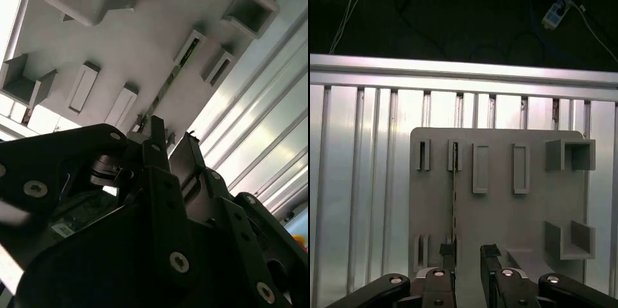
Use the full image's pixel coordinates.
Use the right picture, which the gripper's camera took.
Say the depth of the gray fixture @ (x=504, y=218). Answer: Looks like 29.6 cm.
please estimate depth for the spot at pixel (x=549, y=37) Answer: Around 116.4 cm.
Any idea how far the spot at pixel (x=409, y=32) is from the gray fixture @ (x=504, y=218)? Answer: 106.7 cm or so.
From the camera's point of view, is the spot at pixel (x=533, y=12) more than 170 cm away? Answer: No.
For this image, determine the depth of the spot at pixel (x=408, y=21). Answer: About 112.1 cm.
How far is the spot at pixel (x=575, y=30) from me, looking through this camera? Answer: Depth: 117.8 cm.
